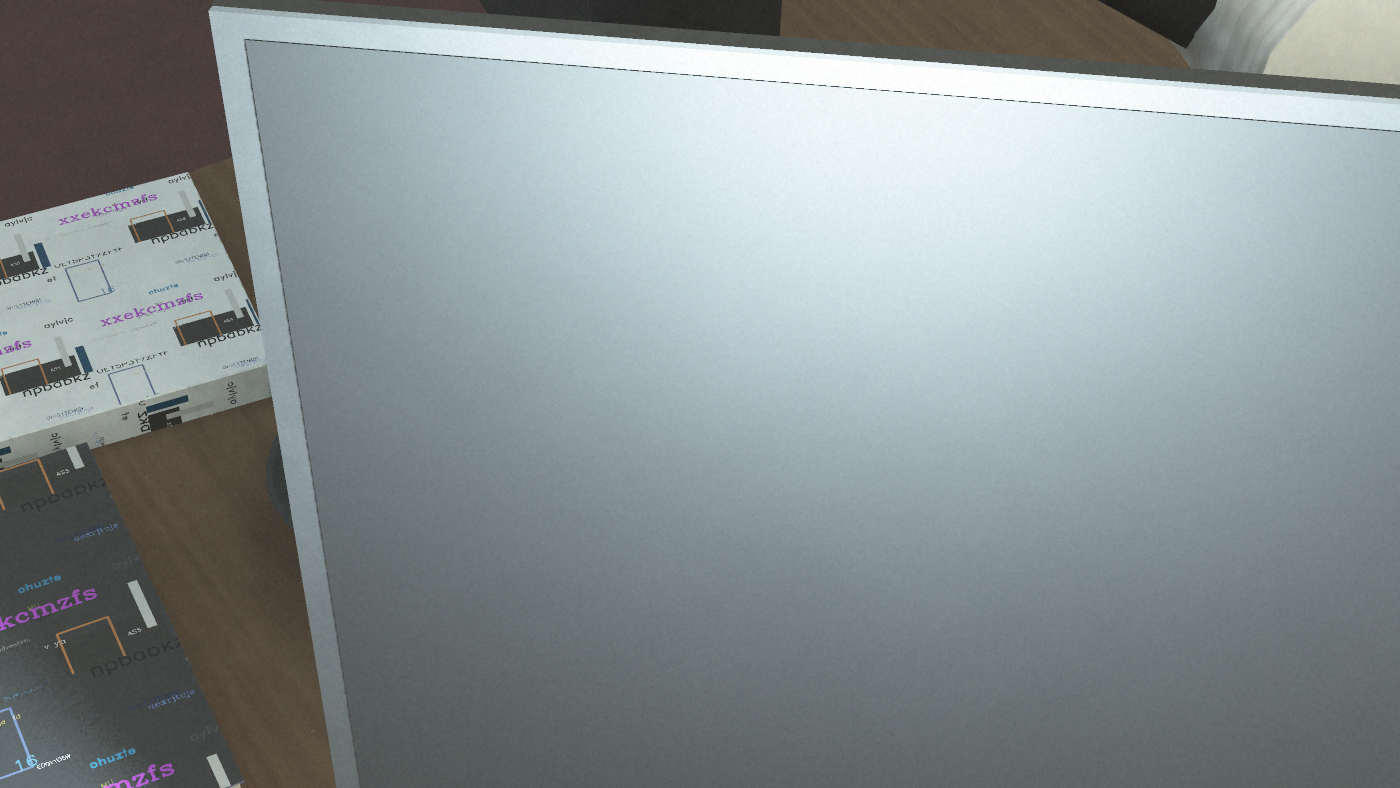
How do the surface at x=204, y=722 and the surface at x=47, y=204 compare, which is closer to the camera?
surface at x=204, y=722
How do the surface at x=27, y=658 and the surface at x=22, y=204 compare, which is closer to the camera?
surface at x=27, y=658
How do the surface at x=0, y=208 and the surface at x=302, y=355 compare, which is closer to the camera?
surface at x=302, y=355
Estimate, in the real 3D scene, the distance from the surface at x=0, y=208 to the surface at x=22, y=204. [inches]
0.8
From this vantage point, how far off is the surface at x=627, y=253? [inches]
28.7
Estimate how far the surface at x=204, y=722 lies from the surface at x=302, y=355 in the physical scene. [inches]
15.0
how far the surface at x=27, y=658 from the surface at x=47, y=204
[inches]
51.2
